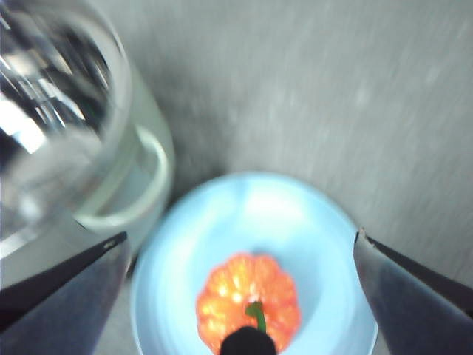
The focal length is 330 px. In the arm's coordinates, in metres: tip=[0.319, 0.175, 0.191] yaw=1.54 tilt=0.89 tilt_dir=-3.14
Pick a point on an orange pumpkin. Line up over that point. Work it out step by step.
Orange pumpkin: at (247, 291)
Going straight down, the gripper lands at: (246, 296)
Gap right in the picture ~ 0.001 m
Gap up in the picture ~ 0.003 m
Picture right, in the arm's axes = (cos(yaw), sin(yaw)) = (cos(1.54), sin(1.54)) = (0.031, 1.000)
Picture up, in the arm's axes = (-sin(yaw), cos(yaw)) = (-1.000, 0.031)
Move = gap right * picture right + gap up * picture up = 0.001 * (0.031, 1.000) + 0.003 * (-1.000, 0.031) = (-0.003, 0.001) m
Goal = tip + move = (0.319, 0.175) + (-0.003, 0.001) = (0.316, 0.176) m
Distance to move = sqrt((-0.003)**2 + 0.001**2) = 0.003 m
Lined up already (within 0.02 m)? 0.003 < 0.02, so yes
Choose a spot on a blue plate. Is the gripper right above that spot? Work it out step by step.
Blue plate: at (268, 214)
Going straight down, the gripper lands at: (246, 296)
Gap right in the picture ~ 0.020 m
Gap up in the picture ~ 0.084 m
Picture right, in the arm's axes = (cos(yaw), sin(yaw)) = (cos(1.54), sin(1.54)) = (0.031, 1.000)
Picture up, in the arm's axes = (-sin(yaw), cos(yaw)) = (-1.000, 0.031)
Move = gap right * picture right + gap up * picture up = 0.020 * (0.031, 1.000) + 0.084 * (-1.000, 0.031) = (-0.083, 0.023) m
Goal = tip + move = (0.319, 0.175) + (-0.083, 0.023) = (0.236, 0.198) m
Distance to move = sqrt((-0.083)**2 + 0.023**2) = 0.086 m
Lined up (within 0.02 m)? 0.086 >= 0.02, so no
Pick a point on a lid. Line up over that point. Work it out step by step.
Lid: at (64, 75)
Going straight down, the gripper lands at: (246, 296)
Gap right in the picture ~ -0.174 m
Gap up in the picture ~ 0.197 m
Picture right, in the arm's axes = (cos(yaw), sin(yaw)) = (cos(1.54), sin(1.54)) = (0.031, 1.000)
Picture up, in the arm's axes = (-sin(yaw), cos(yaw)) = (-1.000, 0.031)
Move = gap right * picture right + gap up * picture up = -0.174 * (0.031, 1.000) + 0.197 * (-1.000, 0.031) = (-0.202, -0.168) m
Goal = tip + move = (0.319, 0.175) + (-0.202, -0.168) = (0.117, 0.007) m
Distance to move = sqrt((-0.202)**2 + (-0.168)**2) = 0.263 m
Lined up already (within 0.02 m)? 0.263 >= 0.02, so no
